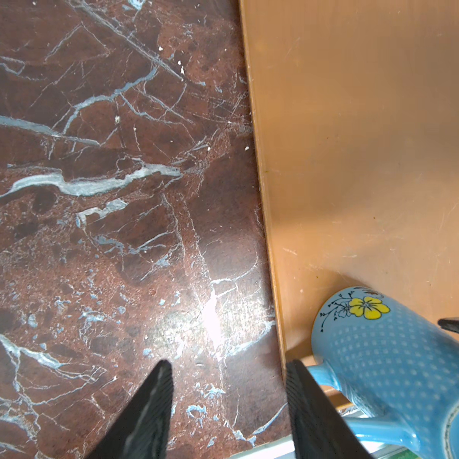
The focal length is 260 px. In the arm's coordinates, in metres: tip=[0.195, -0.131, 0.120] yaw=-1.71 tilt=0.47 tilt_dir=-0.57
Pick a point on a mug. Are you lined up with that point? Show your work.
Mug: pixel (436, 400)
Spot straight below the gripper: (196, 291)
Offset right in the image ~ 0.117 m
Offset up in the image ~ -0.036 m
Image right, in the arm's axes = (cos(yaw), sin(yaw)) = (cos(-1.71), sin(-1.71)) = (-0.139, -0.990)
Image up, in the arm's axes = (-sin(yaw), cos(yaw)) = (0.990, -0.139)
Move = offset right * image right + offset up * image up = 0.117 * (-0.139, -0.990) + (-0.036) * (0.990, -0.139) = (-0.052, -0.111) m
Target = tip + move = (0.195, -0.131) + (-0.052, -0.111) = (0.143, -0.242) m
Distance to move = sqrt((-0.052)**2 + (-0.111)**2) = 0.123 m
Lined up (within 0.02 m)? 0.123 >= 0.02, so no
